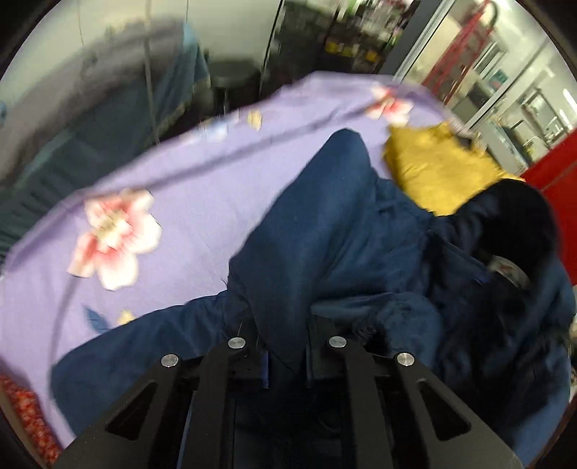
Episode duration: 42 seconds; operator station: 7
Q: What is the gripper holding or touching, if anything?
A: The gripper's dark fingers appear to be touching or holding a piece of dark navy fabric.
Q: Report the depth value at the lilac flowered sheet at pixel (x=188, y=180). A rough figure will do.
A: Approximately 0.30 m
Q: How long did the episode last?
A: 42 seconds
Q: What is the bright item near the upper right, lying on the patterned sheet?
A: A yellow cloth
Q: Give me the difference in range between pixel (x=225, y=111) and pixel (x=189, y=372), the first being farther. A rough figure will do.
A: Approximately 1.04 m
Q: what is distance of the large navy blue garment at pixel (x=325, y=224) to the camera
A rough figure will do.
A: Approximately 0.11 m
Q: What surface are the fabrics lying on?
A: They are lying on a light purple sheet with a floral pattern.
